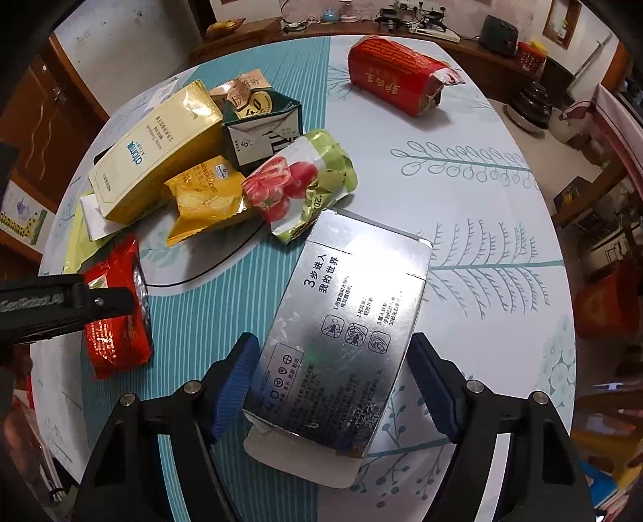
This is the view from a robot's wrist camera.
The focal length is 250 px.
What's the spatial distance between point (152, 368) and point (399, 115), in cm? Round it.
29 cm.
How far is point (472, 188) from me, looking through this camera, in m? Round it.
0.16 m.
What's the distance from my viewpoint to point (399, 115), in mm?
186 mm.
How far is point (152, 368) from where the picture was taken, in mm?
134 mm.
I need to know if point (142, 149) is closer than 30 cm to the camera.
Yes.
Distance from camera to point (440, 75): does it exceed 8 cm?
Yes.
